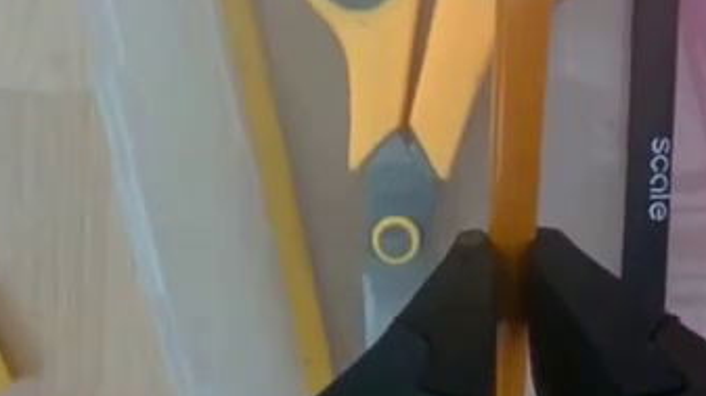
viewer distance to point (390, 130) = 154 millimeters
point (392, 334) camera depth = 72 millimeters
distance camera to point (470, 147) = 155 millimeters
closer one (point (315, 124), point (526, 350)) = point (526, 350)
sensor-to-point (686, 170) distance = 148 millimeters
point (470, 147) / point (13, 145) distance = 117 millimeters
